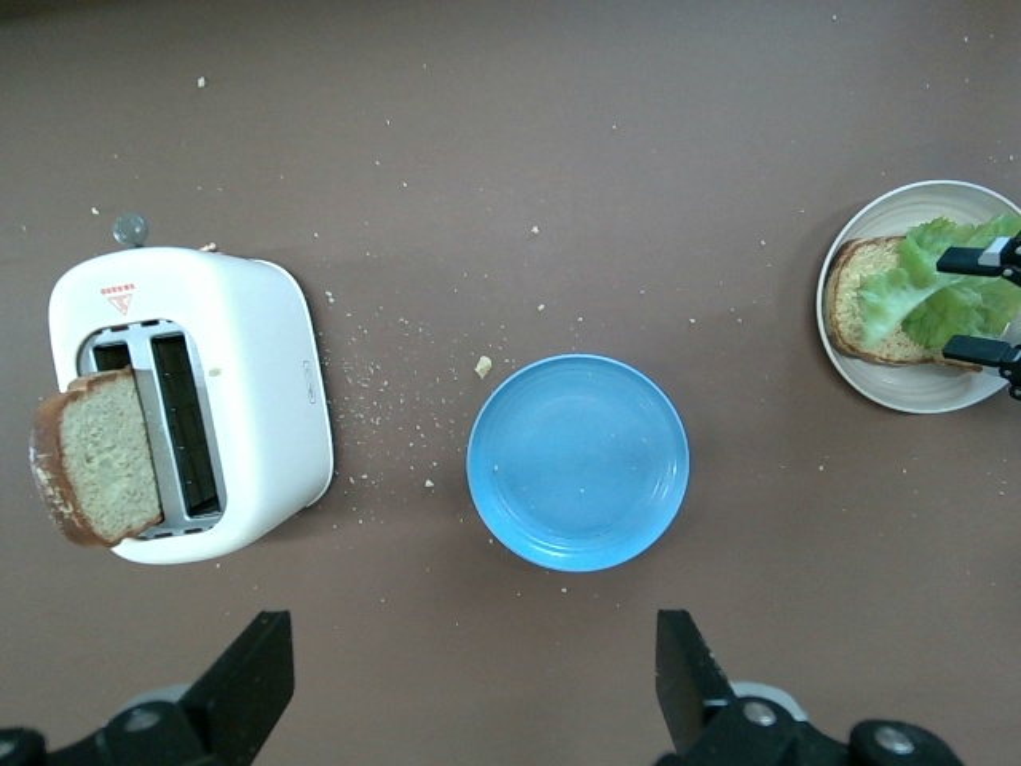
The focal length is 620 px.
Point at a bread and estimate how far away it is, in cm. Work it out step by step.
Pixel: (90, 455)
Edges: (75, 380), (108, 546)
Apparent span = √((108 − 75)² + (546 − 380)²) = 169 px
Real span ≈ 10.5 cm
Depth = focal length × real span / apparent span = 620 × 10.5 / 169 = 38.5 cm
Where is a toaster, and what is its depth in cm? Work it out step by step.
Pixel: (214, 334)
Edges: (163, 247), (224, 552)
Apparent span = √((224 − 163)² + (552 − 247)²) = 311 px
Real span ≈ 21.3 cm
Depth = focal length × real span / apparent span = 620 × 21.3 / 311 = 42.5 cm
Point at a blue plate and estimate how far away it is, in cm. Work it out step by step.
Pixel: (579, 463)
Edges: (468, 462), (688, 462)
Apparent span = 688 − 468 = 220 px
Real span ≈ 19.7 cm
Depth = focal length × real span / apparent span = 620 × 19.7 / 220 = 55.5 cm
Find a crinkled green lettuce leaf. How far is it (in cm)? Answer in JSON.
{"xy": [937, 307], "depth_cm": 51.6}
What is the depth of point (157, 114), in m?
0.559
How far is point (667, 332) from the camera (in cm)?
56.1
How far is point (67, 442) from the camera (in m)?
0.359
